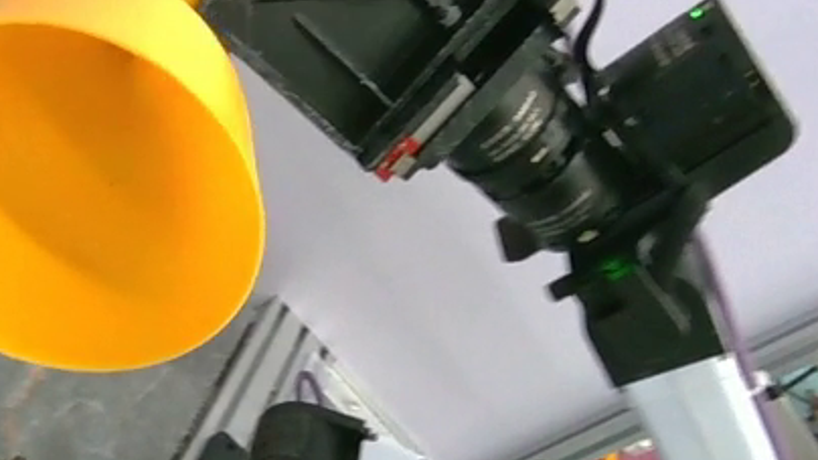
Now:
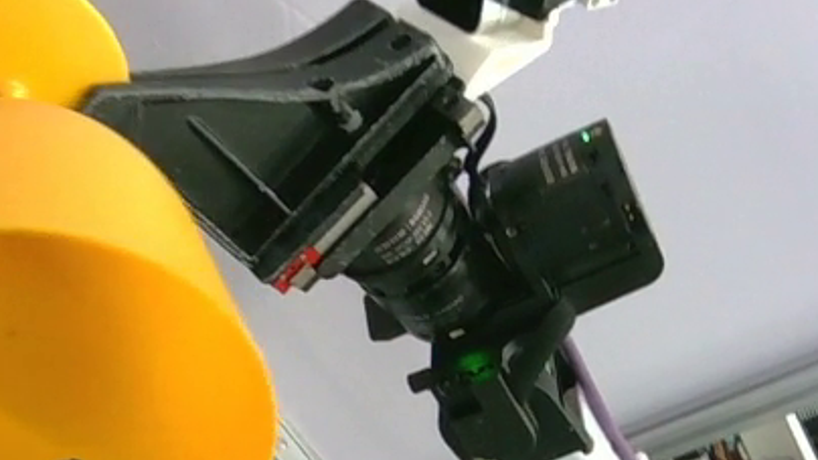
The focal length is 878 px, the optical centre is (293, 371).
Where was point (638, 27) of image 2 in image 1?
out of view
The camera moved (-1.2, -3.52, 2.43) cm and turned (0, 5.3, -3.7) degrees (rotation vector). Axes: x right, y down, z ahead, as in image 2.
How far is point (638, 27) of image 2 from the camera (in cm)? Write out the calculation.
In image 1: out of view, so can't triangulate
Estimated depth ~ 61.9 cm
